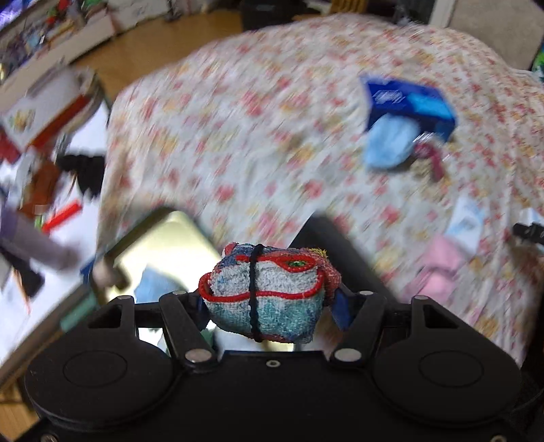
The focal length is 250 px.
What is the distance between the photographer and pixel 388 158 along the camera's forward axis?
0.284 m

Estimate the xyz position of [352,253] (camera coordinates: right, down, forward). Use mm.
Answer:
(70, 28, 220)

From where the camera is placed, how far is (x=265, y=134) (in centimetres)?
33.8

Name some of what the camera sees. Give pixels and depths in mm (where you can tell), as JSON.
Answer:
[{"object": "black band", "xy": [254, 294]}, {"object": "pale blue face mask", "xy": [387, 146], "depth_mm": 282}, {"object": "dark blue tissue box", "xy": [408, 102], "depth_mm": 299}]

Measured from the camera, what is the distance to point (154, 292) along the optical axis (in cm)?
28.7

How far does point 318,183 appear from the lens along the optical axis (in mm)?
306

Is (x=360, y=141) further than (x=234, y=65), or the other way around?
(x=234, y=65)

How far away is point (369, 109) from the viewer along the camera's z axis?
30.6cm

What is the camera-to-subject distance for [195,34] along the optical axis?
4.492ft

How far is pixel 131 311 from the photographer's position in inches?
3.05

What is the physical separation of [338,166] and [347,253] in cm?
14.5

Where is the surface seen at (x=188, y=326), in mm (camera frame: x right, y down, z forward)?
(-27, 34, 73)

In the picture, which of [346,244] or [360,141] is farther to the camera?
[360,141]

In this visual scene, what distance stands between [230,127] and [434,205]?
306mm

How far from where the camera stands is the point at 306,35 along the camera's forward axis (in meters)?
0.494

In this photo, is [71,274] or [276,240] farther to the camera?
[71,274]

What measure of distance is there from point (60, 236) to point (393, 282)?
1.872 ft

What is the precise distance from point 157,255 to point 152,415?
1.128 ft
